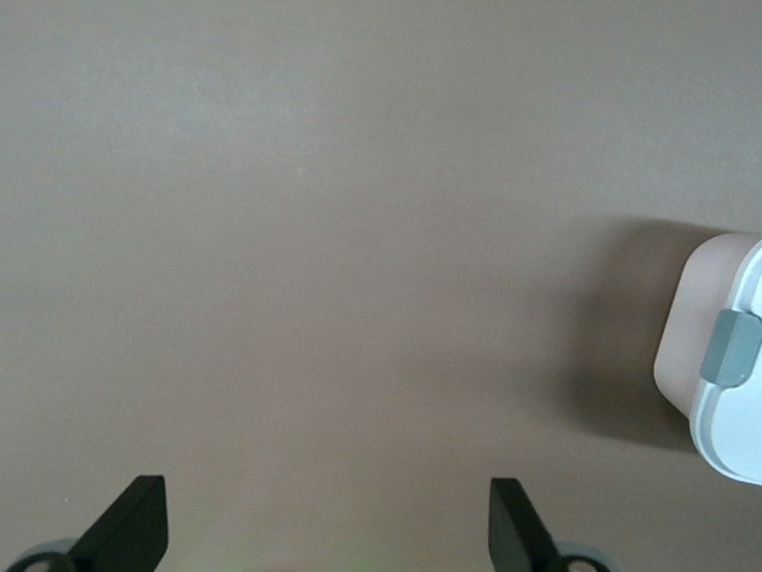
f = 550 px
Input: Does the lid seen at (752, 400) lie left or right of the jaws?
Output: Right.
Input: Determine the axial distance between the fingertips and the lid seen at (752, 400). Round it.
Output: 27cm.
